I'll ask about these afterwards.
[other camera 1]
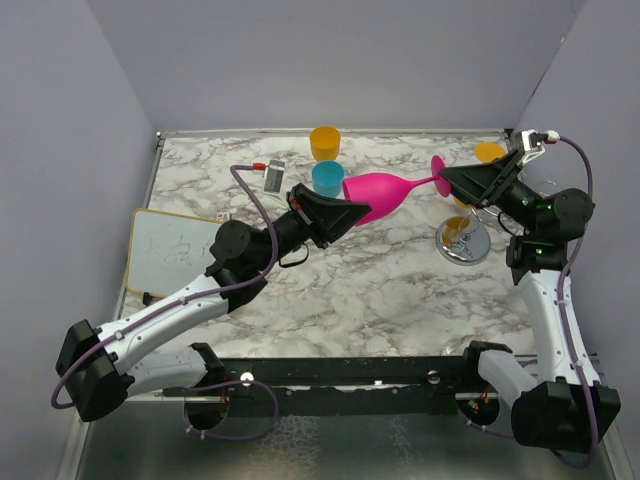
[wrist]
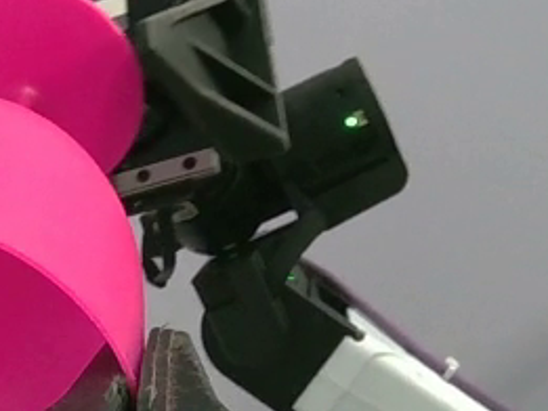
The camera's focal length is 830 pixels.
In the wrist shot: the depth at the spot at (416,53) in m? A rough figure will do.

approximately 0.68 m

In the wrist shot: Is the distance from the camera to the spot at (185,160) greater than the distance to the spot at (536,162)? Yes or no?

no

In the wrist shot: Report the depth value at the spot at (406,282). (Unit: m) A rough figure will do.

approximately 0.73 m

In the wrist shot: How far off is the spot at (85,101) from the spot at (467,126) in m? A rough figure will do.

approximately 0.49 m

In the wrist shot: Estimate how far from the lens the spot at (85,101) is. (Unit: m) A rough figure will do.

approximately 0.26 m

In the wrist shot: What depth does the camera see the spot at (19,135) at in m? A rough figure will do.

approximately 0.14 m

